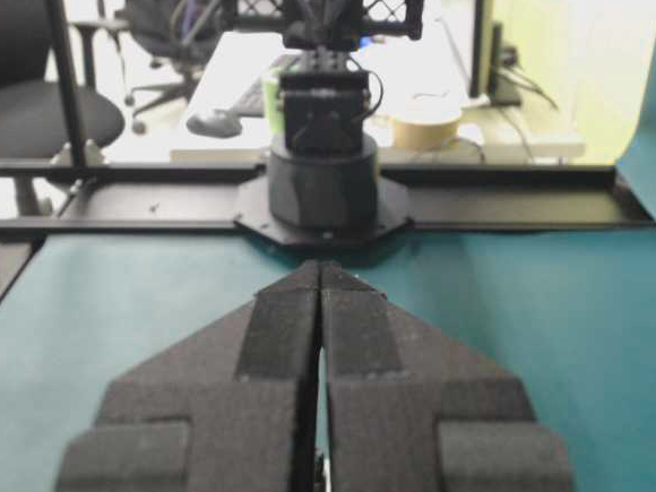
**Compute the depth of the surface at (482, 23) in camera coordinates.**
104.4 cm

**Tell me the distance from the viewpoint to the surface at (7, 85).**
190.7 cm

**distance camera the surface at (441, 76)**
116.4 cm

